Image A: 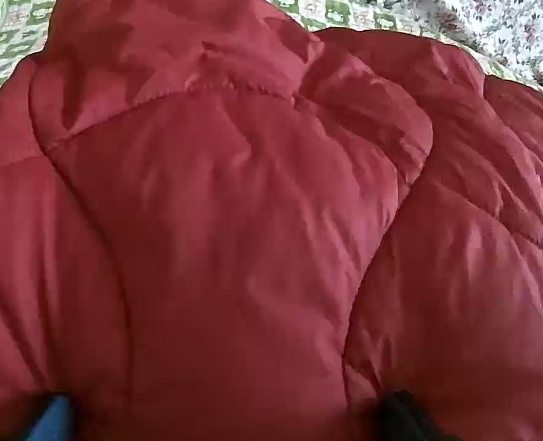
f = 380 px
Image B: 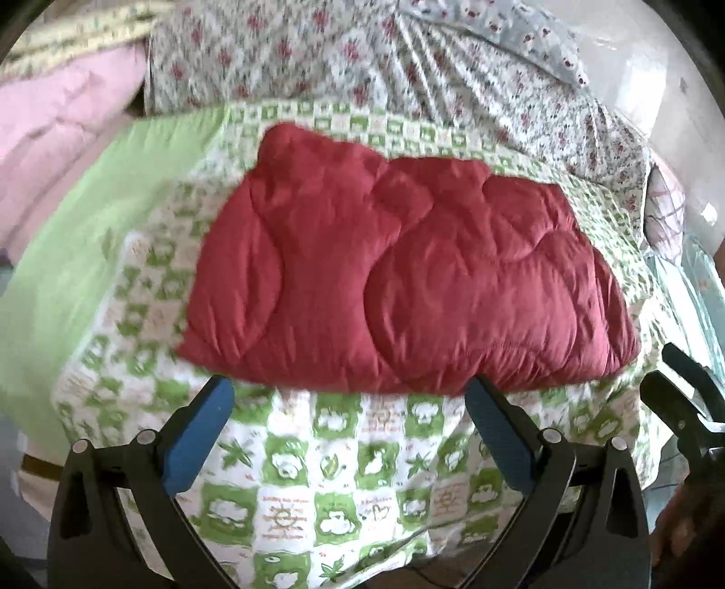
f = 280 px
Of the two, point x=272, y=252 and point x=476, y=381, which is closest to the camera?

Point x=476, y=381

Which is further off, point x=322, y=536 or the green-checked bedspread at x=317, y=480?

The green-checked bedspread at x=317, y=480

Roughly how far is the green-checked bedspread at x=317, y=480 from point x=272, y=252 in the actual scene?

About 18.2 cm

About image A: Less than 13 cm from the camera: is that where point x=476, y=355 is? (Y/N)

Y

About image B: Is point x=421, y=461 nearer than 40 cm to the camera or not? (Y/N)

Y

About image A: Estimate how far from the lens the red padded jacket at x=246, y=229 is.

About 10.1 cm

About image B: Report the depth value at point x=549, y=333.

About 19.1 cm

